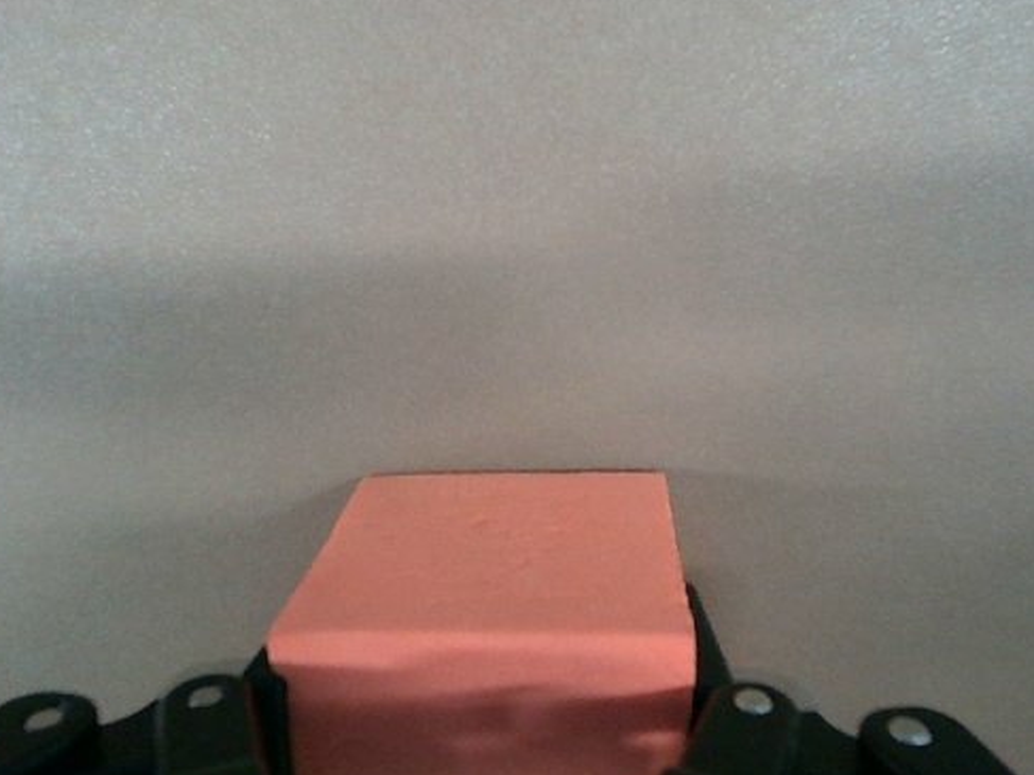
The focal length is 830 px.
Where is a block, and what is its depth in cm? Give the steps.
Position in the image: (480, 644)
Edges: (268, 653), (693, 653)
Apparent size = 693 - 268 = 425 px
Actual size: about 5.9 cm
Distance from the camera = focal length * actual size / apparent size = 830 * 5.9 / 425 = 11.5 cm
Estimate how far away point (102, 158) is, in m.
0.161
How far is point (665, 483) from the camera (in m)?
0.162
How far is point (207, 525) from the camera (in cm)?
17.5
